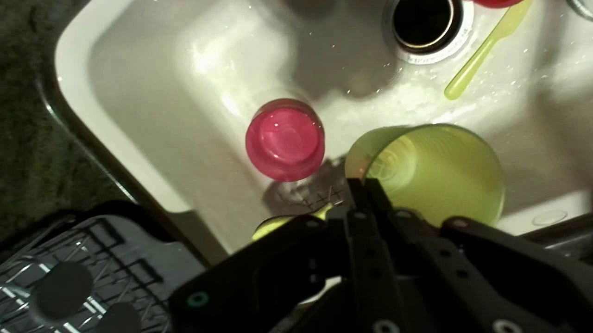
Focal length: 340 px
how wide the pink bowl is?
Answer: Side to side, the width of the pink bowl is about 124 mm.
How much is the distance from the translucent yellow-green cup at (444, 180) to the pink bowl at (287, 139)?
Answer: The real-world distance between the translucent yellow-green cup and the pink bowl is approximately 344 mm.
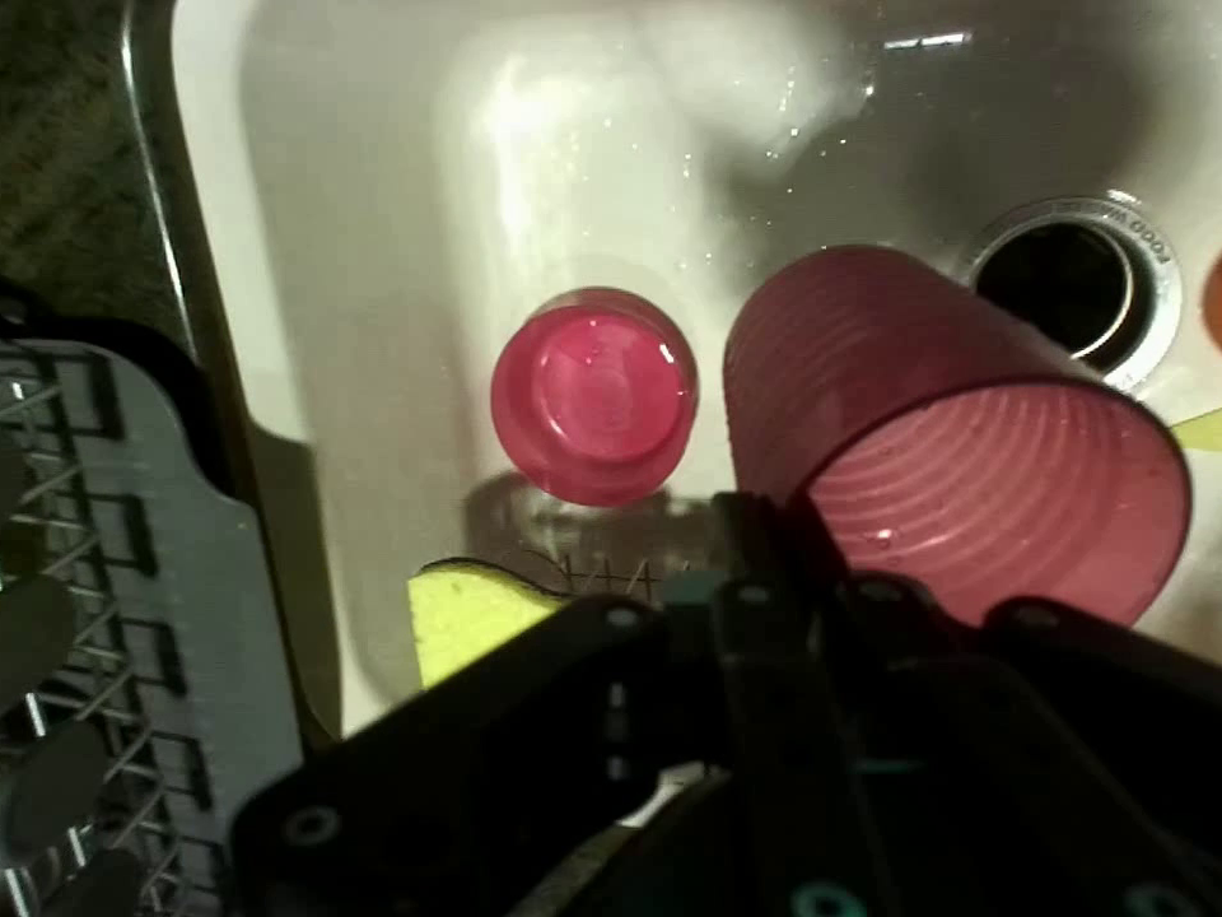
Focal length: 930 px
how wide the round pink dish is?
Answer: Side to side, the width of the round pink dish is about 122 mm.
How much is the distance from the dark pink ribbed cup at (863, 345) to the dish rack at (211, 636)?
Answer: The real-world distance between the dark pink ribbed cup and the dish rack is approximately 347 mm.
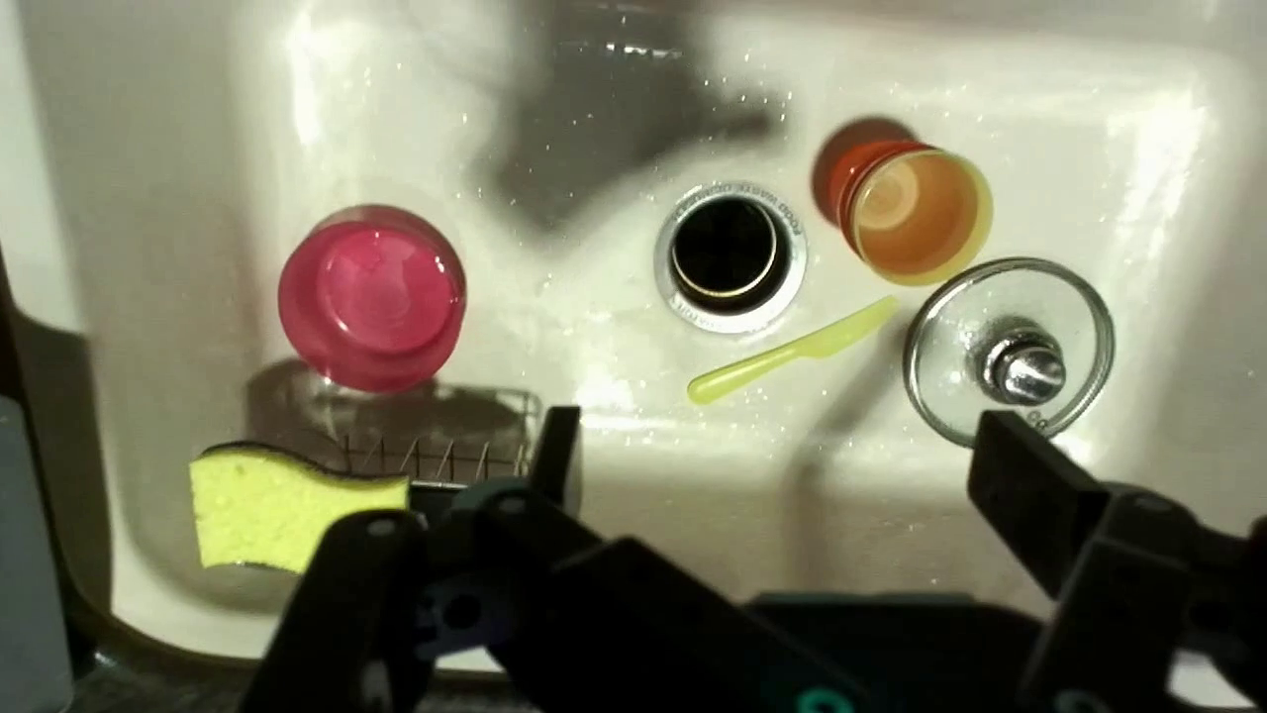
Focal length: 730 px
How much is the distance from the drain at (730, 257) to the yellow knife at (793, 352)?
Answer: The real-world distance between the drain and the yellow knife is approximately 88 mm.
